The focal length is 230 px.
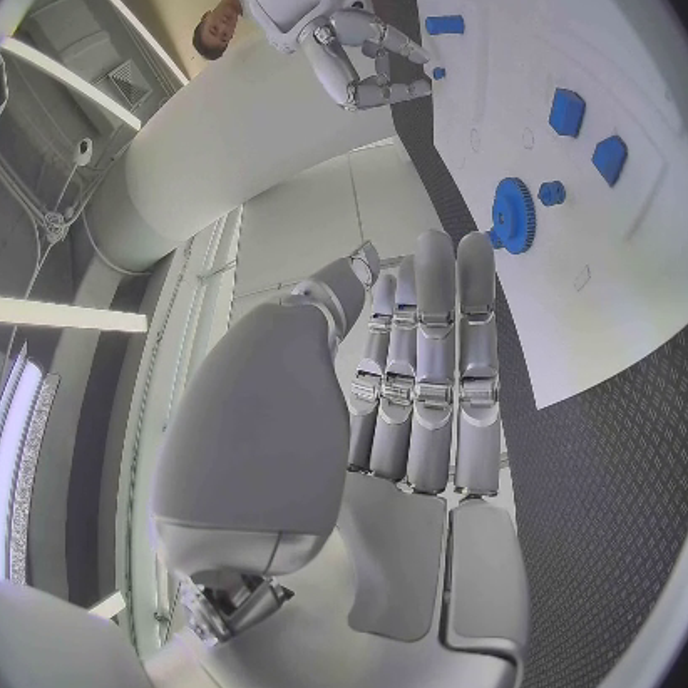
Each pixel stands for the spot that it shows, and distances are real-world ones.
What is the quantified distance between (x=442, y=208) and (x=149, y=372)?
1737 millimetres

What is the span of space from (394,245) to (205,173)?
1145 millimetres

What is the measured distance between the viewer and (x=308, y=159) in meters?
1.138

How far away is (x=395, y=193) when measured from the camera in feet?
4.185

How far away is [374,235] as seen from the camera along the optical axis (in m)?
1.219

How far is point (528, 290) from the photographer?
0.634 feet

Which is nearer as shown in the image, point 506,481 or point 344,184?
point 506,481

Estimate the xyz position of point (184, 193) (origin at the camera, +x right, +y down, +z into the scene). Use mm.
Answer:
(-974, -754, 1073)

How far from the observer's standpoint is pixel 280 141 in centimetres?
99.9

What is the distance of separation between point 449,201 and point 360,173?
4.092 feet

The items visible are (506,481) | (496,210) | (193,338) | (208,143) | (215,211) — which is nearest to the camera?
(496,210)

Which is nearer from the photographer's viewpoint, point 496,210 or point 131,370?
point 496,210

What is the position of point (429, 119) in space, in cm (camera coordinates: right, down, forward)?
(16.8, -33.8, 33.6)

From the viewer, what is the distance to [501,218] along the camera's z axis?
0.188 meters

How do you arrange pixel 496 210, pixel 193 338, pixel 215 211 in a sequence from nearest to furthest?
pixel 496 210
pixel 215 211
pixel 193 338

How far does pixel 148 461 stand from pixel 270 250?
52.69 inches

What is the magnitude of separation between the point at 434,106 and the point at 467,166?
0.429 ft

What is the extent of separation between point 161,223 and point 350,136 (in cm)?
132.8

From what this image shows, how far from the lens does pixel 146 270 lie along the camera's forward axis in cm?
145.2

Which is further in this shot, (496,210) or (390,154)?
(390,154)

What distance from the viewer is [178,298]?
5.273 ft

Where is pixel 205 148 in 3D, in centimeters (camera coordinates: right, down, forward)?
(-73.1, -84.8, 90.1)

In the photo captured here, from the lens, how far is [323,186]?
1418 mm
